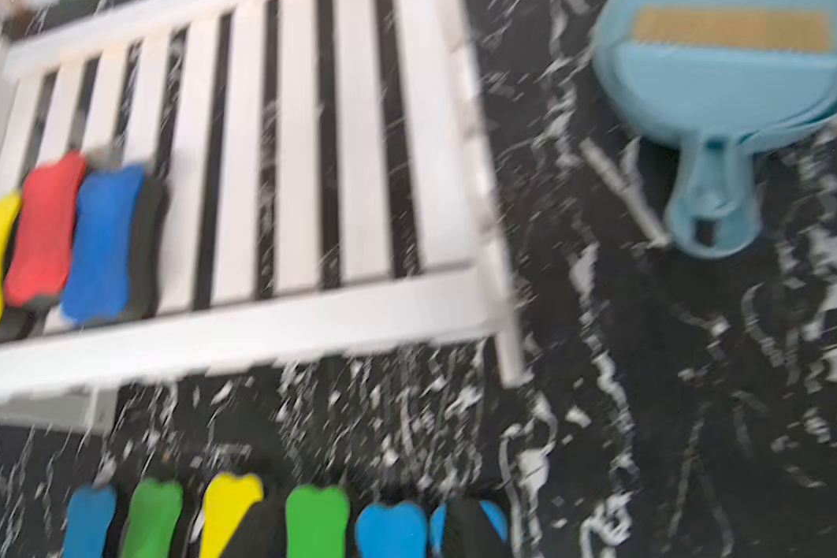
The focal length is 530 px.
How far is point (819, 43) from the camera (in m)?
0.310
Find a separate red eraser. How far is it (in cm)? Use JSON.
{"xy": [49, 199], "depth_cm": 26.2}
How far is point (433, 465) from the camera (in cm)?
30.4
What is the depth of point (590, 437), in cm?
28.4
